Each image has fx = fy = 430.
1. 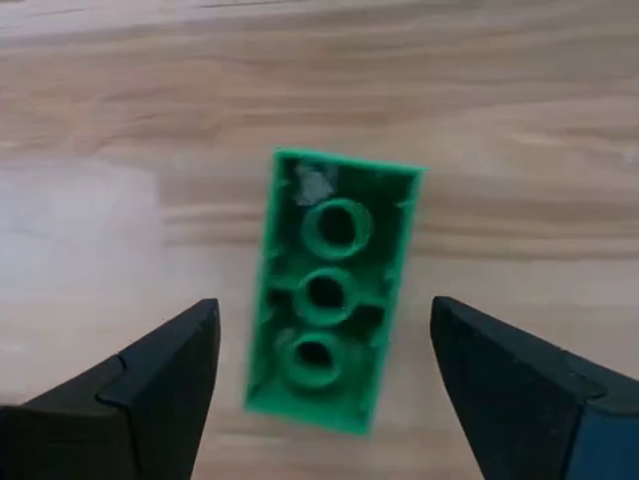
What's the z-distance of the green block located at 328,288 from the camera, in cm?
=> Along the camera's viewing axis, the green block located at 328,288 is 11.0 cm out.
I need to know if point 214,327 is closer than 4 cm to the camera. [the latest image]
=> Nope
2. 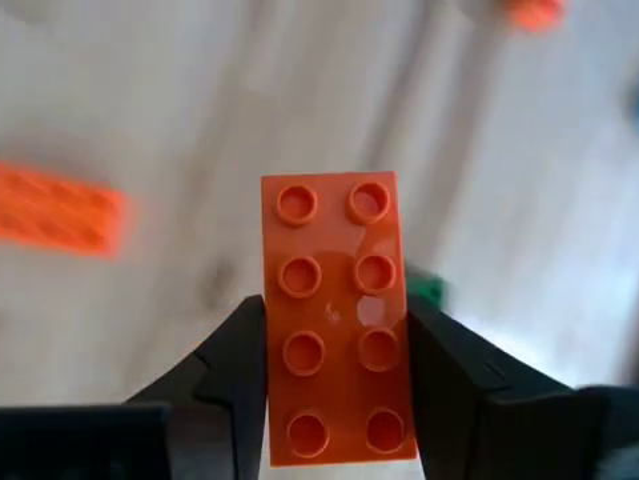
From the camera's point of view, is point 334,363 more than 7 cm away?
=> Yep
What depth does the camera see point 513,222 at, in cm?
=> In this image, the depth of point 513,222 is roughly 34.5 cm.
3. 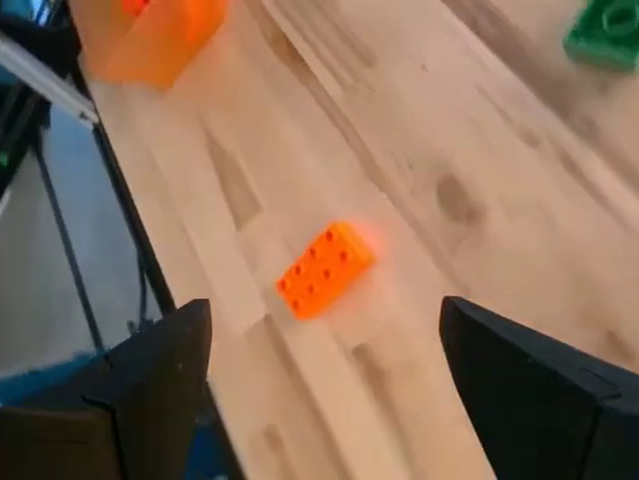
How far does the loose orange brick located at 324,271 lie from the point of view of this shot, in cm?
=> The loose orange brick located at 324,271 is at a depth of 27.8 cm.
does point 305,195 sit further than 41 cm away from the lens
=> Nope
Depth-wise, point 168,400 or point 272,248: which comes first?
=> Comparing point 168,400 with point 272,248, the nearer to the camera is point 168,400.
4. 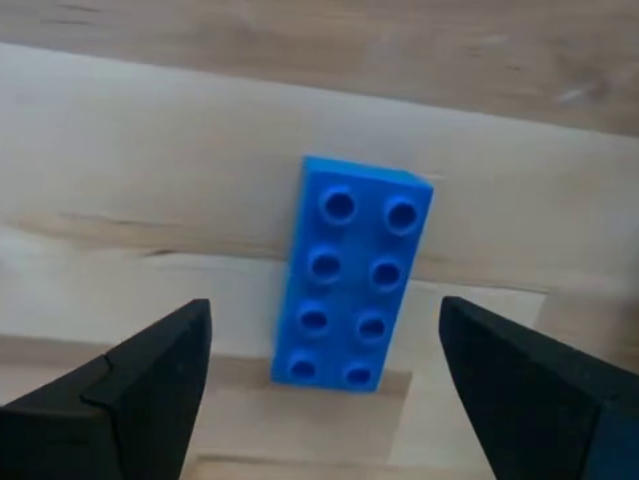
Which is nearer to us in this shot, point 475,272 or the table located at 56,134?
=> Between the table located at 56,134 and point 475,272, the nearer to the camera turns out to be the table located at 56,134.
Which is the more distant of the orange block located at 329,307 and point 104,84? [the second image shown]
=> Of the orange block located at 329,307 and point 104,84, the one sitting further away is point 104,84.
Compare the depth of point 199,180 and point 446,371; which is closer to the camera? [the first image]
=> Depth-wise, of point 199,180 and point 446,371, the nearer is point 446,371.
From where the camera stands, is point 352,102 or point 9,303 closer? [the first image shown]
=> Measured from the camera, the closer of point 352,102 and point 9,303 is point 352,102.
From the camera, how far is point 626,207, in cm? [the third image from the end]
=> In camera coordinates, point 626,207 has a depth of 41.6 cm.
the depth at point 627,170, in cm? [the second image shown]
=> The distance from the camera to point 627,170 is 40.9 cm.
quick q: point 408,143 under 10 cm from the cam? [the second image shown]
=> Nope
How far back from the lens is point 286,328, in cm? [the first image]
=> From where the picture was taken, point 286,328 is about 11.1 cm away.
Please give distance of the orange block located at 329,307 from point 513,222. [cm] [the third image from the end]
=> The distance from the orange block located at 329,307 to point 513,222 is 29.3 cm.
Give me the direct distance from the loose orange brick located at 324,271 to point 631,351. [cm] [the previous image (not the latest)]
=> The loose orange brick located at 324,271 and point 631,351 sit about 16.0 cm from each other.
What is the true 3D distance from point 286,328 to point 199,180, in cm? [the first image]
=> distance from point 286,328 to point 199,180 is roughly 4.9 cm
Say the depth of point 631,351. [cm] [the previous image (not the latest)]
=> The estimated depth of point 631,351 from the camera is 20.8 cm.
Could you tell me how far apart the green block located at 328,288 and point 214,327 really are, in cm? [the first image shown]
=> Between the green block located at 328,288 and point 214,327, the distance is 3.0 cm.
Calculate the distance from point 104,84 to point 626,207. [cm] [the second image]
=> The actual distance between point 104,84 and point 626,207 is close to 44.4 cm.
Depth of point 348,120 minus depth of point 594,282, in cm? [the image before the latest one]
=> The offset in depth of point 348,120 relative to point 594,282 is 7.9 cm.
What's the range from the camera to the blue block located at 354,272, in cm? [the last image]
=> The camera's distance to the blue block located at 354,272 comes out to 12.9 cm.
